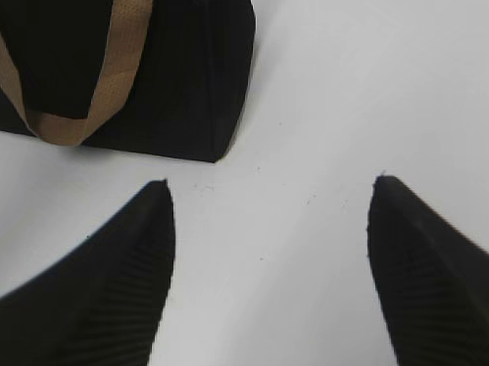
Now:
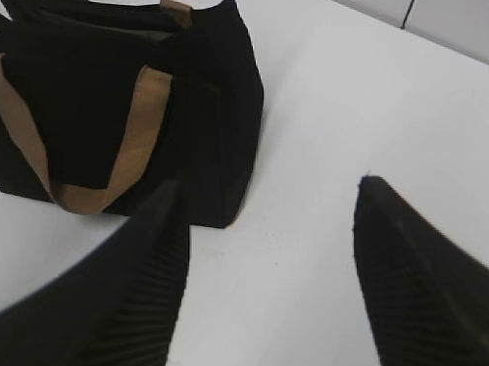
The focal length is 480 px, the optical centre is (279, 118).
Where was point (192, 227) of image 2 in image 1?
[181, 162]
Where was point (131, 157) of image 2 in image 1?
[113, 82]
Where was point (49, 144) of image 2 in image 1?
[22, 68]
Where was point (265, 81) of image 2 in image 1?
[256, 13]
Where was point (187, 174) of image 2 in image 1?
[174, 103]
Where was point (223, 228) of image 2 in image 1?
[214, 162]
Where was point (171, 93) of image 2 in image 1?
[155, 7]
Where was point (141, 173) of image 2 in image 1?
[124, 101]
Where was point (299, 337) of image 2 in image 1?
[293, 270]
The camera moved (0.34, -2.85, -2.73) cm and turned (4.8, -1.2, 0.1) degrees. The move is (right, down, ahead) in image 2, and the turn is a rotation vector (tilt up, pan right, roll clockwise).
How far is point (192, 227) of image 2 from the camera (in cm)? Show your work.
In image 1: (181, 162)
Lens distortion: small
Without the rotation = (181, 162) rotated by (-4.8, 1.2, -0.1) degrees = (191, 203)
Parallax in y = 203 - 227 = -24 px
Pixels from centre = 203 - 118 = 85 px
Depth = (focal length * move down - pixels from centre * move ahead) / parallax = (480 * (-2.85) - 85 * (-2.73)) / (-24) = (-1368 - (-232.05)) / (-24) = -1135.95 / (-24) = 47.3 cm
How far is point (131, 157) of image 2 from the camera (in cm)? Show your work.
In image 1: (113, 82)
Lens distortion: small
Without the rotation = (113, 82) rotated by (-4.8, 1.2, -0.1) degrees = (125, 123)
Parallax in y = 123 - 157 = -34 px
Pixels from centre = 123 - 118 = 5 px
Depth = (focal length * move down - pixels from centre * move ahead) / parallax = (480 * (-2.85) - 5 * (-2.73)) / (-34) = (-1368 - (-13.65)) / (-34) = -1354.35 / (-34) = 39.8 cm
